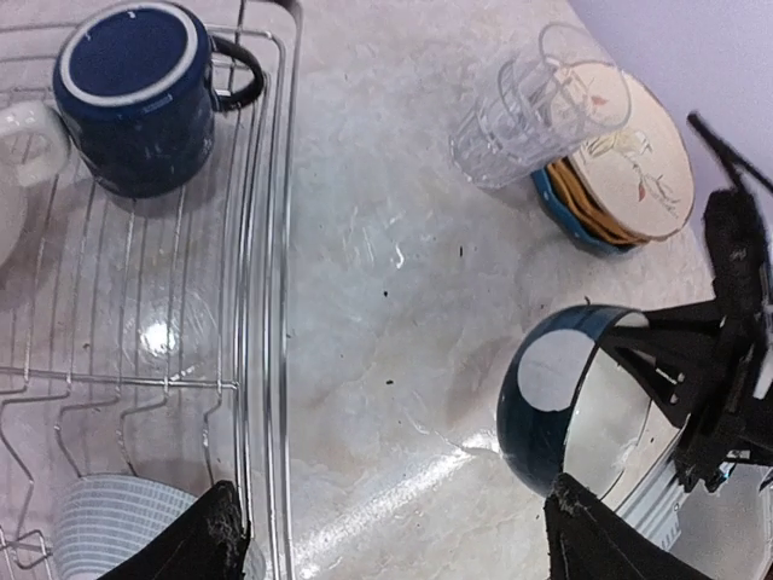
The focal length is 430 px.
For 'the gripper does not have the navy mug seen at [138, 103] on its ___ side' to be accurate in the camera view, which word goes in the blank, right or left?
right
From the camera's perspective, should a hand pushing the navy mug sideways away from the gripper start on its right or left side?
right
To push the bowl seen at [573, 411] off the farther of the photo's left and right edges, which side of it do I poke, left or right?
right
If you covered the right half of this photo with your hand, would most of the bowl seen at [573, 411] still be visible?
no
